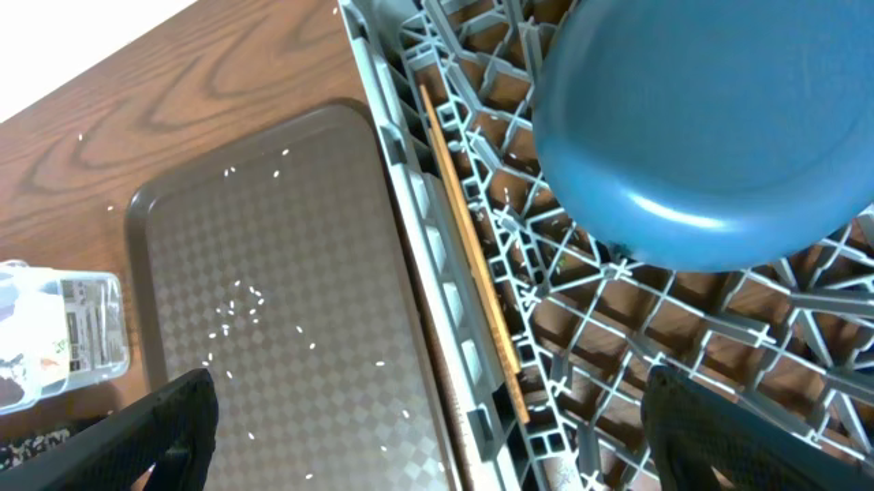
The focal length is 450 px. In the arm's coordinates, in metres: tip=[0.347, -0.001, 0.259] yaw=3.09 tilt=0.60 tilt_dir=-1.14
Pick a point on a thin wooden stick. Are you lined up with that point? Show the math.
Thin wooden stick: pixel (499, 329)
Spot straight below the gripper: (537, 320)
Error right in the image: about -0.026 m
Error up in the image: about -0.005 m
Image right, in the arm's axes = (cos(yaw), sin(yaw)) = (cos(3.09), sin(3.09)) = (-0.999, 0.052)
Image up, in the arm's axes = (-sin(yaw), cos(yaw)) = (-0.052, -0.999)
Move = error right * image right + error up * image up = -0.026 * (-0.999, 0.052) + (-0.005) * (-0.052, -0.999) = (0.026, 0.004) m
Target = tip + move = (0.347, -0.001) + (0.026, 0.004) = (0.373, 0.003) m
Length of the move = sqrt(0.026^2 + 0.004^2) = 0.026 m
Lined up (within 0.02 m)? 0.026 >= 0.02, so no
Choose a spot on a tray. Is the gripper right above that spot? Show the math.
Tray: pixel (271, 280)
Spot straight below the gripper: (537, 320)
Error right in the image: about -0.247 m
Error up in the image: about 0.030 m
Image right, in the arm's axes = (cos(yaw), sin(yaw)) = (cos(3.09), sin(3.09)) = (-0.999, 0.052)
Image up, in the arm's axes = (-sin(yaw), cos(yaw)) = (-0.052, -0.999)
Move = error right * image right + error up * image up = -0.247 * (-0.999, 0.052) + 0.030 * (-0.052, -0.999) = (0.245, -0.043) m
Target = tip + move = (0.347, -0.001) + (0.245, -0.043) = (0.592, -0.044) m
Length of the move = sqrt(0.245^2 + (-0.043)^2) = 0.249 m
Lined up (within 0.02 m)? 0.249 >= 0.02, so no
